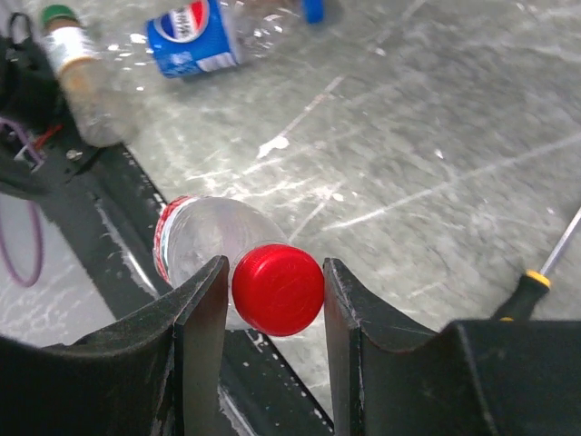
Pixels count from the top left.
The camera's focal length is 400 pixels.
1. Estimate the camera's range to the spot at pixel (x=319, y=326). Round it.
0.35 meters.
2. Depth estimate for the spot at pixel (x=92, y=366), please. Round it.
0.05 meters.
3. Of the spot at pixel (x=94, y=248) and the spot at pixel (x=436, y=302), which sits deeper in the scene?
The spot at pixel (x=94, y=248).
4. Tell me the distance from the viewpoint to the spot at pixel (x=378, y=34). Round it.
0.37 meters.
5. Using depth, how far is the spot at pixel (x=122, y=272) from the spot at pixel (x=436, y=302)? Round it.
0.31 meters.
